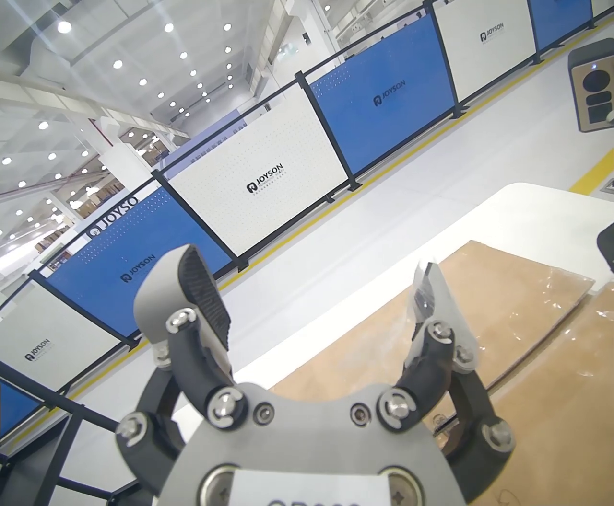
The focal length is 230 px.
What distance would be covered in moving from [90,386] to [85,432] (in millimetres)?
713

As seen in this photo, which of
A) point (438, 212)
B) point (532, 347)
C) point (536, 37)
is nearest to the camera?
point (532, 347)

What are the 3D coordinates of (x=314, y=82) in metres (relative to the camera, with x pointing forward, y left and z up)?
(1.945, -0.010, 1.484)

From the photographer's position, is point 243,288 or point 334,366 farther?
point 243,288

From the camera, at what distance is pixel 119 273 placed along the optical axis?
2075 mm

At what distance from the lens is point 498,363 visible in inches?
6.36

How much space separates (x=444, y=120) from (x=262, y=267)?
8.499 ft

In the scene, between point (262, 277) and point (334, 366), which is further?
point (262, 277)

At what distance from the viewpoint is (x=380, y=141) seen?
7.675 feet

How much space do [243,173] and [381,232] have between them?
4.373ft

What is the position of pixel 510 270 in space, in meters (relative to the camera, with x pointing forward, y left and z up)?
(0.207, -0.185, -0.017)

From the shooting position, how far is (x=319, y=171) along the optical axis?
90.31 inches

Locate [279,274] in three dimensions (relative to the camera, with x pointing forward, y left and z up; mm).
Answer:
(1951, 277, -181)

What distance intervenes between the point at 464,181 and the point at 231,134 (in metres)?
1.872

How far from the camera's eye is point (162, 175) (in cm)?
188.7

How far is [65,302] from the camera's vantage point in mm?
1978

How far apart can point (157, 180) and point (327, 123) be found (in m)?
1.594

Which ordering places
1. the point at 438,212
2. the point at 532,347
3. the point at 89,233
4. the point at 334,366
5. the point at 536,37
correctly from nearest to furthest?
the point at 532,347 → the point at 334,366 → the point at 438,212 → the point at 89,233 → the point at 536,37

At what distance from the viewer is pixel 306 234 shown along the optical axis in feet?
7.328

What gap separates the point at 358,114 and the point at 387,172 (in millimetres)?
627

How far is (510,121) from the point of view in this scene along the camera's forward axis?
1.843 meters

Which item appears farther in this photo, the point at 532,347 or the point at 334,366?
the point at 334,366

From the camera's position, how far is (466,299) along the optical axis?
0.694 ft
